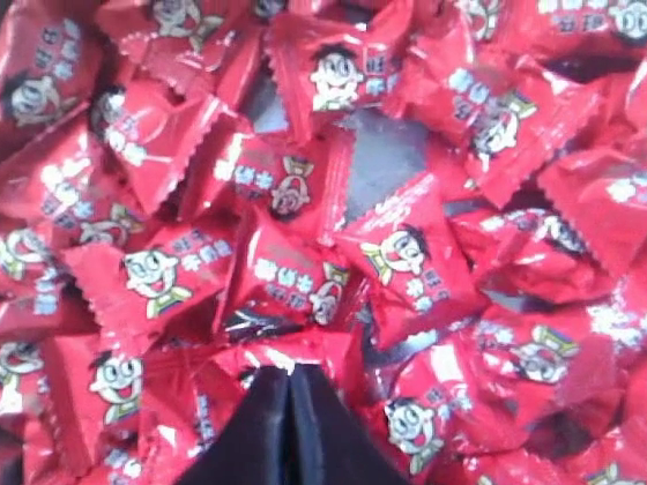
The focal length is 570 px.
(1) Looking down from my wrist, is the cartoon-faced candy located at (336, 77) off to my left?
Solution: no
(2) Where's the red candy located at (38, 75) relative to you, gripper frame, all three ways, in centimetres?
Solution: left by 5.2 cm, up by 6.5 cm, forward by 2.4 cm
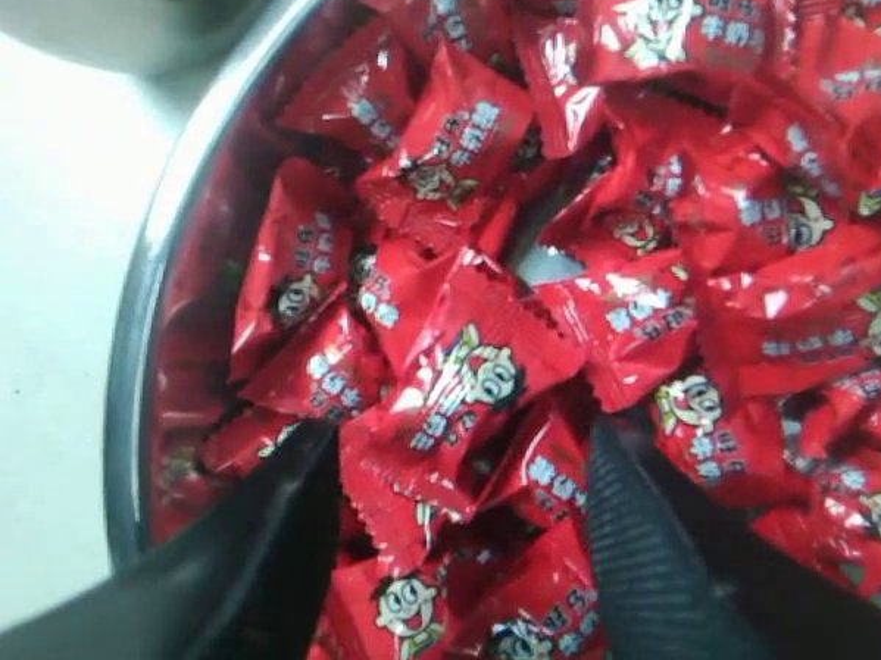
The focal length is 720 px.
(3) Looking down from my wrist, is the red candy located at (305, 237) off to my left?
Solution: yes
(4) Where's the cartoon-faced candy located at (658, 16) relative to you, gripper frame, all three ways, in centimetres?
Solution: right by 3.5 cm, up by 7.0 cm, forward by 3.7 cm
